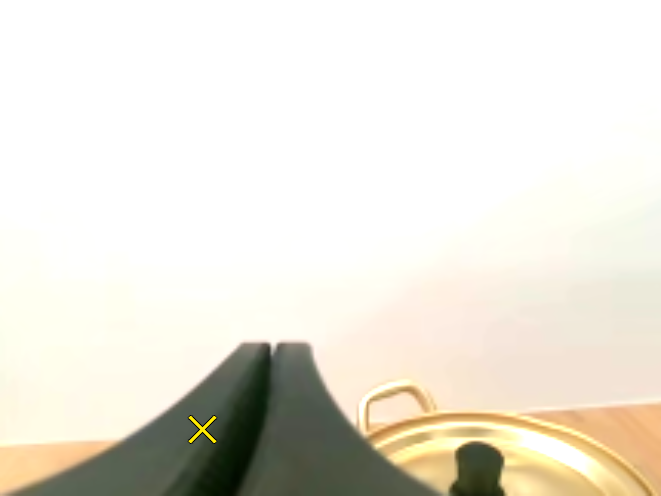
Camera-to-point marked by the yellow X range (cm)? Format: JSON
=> {"result_cm": 8.1}
